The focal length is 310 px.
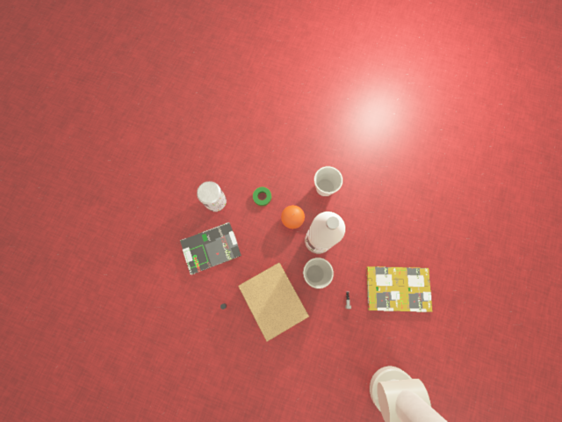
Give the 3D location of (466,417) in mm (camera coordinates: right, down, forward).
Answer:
(549, 609, 902)

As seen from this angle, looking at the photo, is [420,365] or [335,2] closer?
[420,365]

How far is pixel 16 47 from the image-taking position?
120.6 centimetres

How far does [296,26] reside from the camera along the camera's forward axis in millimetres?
1224

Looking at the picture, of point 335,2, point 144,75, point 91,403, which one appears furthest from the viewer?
point 335,2

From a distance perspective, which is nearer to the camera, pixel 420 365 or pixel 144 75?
pixel 420 365

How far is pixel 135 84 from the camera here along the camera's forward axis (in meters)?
1.165

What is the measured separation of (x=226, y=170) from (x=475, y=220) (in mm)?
874

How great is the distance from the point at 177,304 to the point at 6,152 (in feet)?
2.771

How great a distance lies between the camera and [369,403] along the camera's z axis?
911mm

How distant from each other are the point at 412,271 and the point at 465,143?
0.515 metres

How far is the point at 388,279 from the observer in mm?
981

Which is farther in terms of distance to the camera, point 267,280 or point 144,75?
point 144,75

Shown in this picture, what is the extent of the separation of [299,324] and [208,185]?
524mm

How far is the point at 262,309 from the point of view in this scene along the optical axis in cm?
91.2

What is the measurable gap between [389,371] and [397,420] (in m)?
0.134

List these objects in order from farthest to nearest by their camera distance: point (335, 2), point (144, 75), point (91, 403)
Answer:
point (335, 2)
point (144, 75)
point (91, 403)

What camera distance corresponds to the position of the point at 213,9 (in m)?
1.245

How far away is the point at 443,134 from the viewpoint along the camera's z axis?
3.650 ft

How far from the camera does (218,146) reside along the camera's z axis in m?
1.105

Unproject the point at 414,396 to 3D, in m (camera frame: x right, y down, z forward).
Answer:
(0.337, 0.465, 0.768)

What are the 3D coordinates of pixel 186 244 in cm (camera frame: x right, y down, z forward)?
(-31.1, 11.1, 100.5)

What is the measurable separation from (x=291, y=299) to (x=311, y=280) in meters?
0.108
